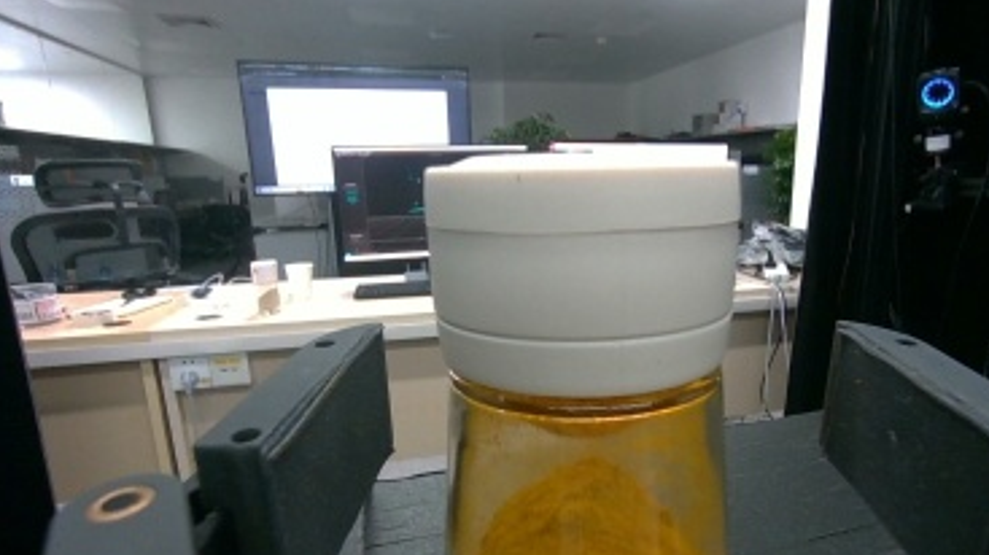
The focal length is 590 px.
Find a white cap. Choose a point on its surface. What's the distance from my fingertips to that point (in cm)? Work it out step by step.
Where the fingertips would meet: pixel (613, 347), depth ≈ 11.2 cm
White cap: pixel (583, 241), depth ≈ 6.9 cm
Ahead = object depth - fingertip depth = 6.9 - 11.2 = -4.3 cm
Right of the fingertips ≈ -0.8 cm
Down from the fingertips ≈ -1.5 cm
Total distance = sqrt(ahead^2 + right^2 + down^2) = sqrt((-4.3)^2 + (-0.8)^2 + (-1.5)^2) = 4.6 cm
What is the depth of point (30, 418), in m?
0.985
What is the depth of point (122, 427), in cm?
131.0
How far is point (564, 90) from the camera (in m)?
4.678
